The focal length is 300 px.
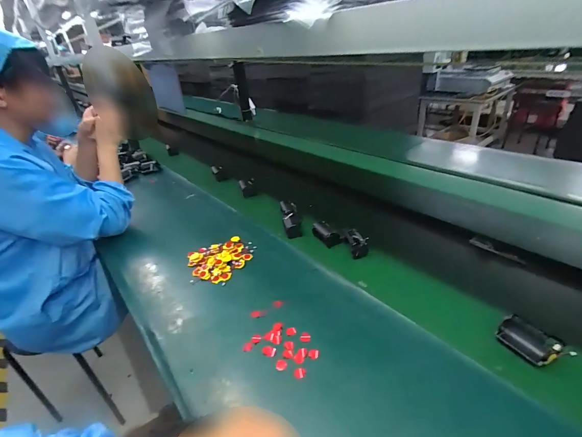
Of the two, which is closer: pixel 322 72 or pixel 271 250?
pixel 271 250

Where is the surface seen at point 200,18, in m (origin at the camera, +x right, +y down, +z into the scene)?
(-0.202, -0.448, 0.663)

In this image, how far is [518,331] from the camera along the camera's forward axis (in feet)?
1.524

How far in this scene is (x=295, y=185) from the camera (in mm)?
1382

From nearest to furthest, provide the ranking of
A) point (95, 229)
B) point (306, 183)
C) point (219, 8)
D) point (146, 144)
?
point (219, 8), point (95, 229), point (306, 183), point (146, 144)

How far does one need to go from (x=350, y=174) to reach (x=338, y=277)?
661mm

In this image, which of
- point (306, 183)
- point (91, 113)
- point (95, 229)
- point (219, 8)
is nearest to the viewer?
point (219, 8)

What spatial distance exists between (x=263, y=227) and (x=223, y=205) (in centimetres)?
19.7

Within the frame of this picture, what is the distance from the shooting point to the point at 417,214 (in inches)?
31.55

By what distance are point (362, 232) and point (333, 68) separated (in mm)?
1130

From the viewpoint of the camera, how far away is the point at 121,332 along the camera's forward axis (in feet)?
4.690

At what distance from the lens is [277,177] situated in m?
1.433

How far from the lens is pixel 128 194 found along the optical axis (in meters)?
0.878

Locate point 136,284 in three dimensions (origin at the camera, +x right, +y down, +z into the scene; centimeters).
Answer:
(-35.5, 15.2, 67.9)

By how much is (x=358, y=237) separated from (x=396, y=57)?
391 millimetres

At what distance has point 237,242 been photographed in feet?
2.475

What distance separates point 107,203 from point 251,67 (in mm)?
1878

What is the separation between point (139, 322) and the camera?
583 millimetres

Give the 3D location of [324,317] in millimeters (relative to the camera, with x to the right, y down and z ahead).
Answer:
(59, 175, 520)

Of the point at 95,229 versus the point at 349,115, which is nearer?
the point at 95,229

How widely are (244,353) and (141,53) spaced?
106.4 cm

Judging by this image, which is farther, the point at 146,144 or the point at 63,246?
the point at 146,144

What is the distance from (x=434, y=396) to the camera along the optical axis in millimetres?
381
